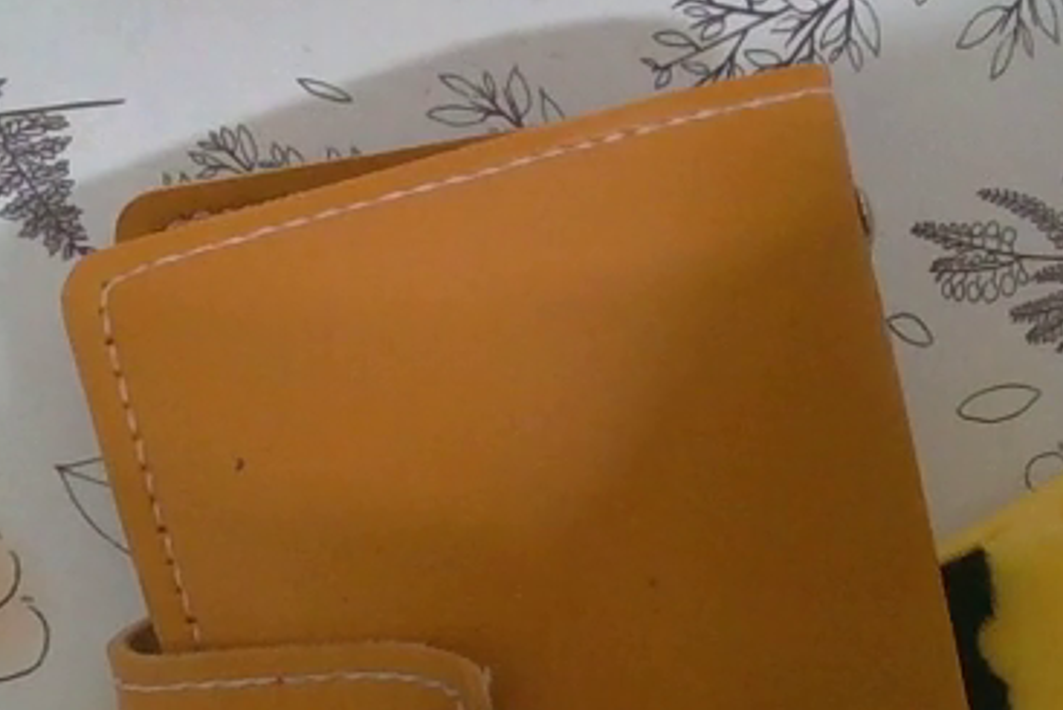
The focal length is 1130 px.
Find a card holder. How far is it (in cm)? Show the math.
Location: (519, 424)
Endpoints: (136, 562), (904, 415)
Apparent span = sqrt((904 - 136)^2 + (562 - 415)^2) = 782 px
True span: about 7.3 cm
Distance = focal length * true span / apparent span = 1130 * 7.3 / 782 = 10.5 cm
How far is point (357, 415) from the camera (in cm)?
10.0
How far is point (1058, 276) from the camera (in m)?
0.138
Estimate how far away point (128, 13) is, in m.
0.117
